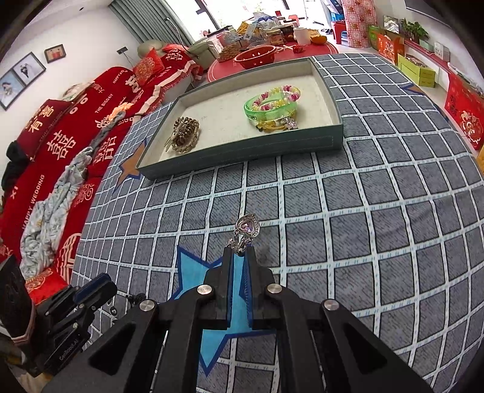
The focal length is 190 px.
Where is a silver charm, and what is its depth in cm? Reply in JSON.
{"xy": [247, 227], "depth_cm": 14.0}
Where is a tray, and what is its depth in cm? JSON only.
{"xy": [227, 137], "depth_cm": 25.1}
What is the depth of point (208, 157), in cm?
21.9
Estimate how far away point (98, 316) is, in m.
0.205
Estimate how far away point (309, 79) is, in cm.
25.2
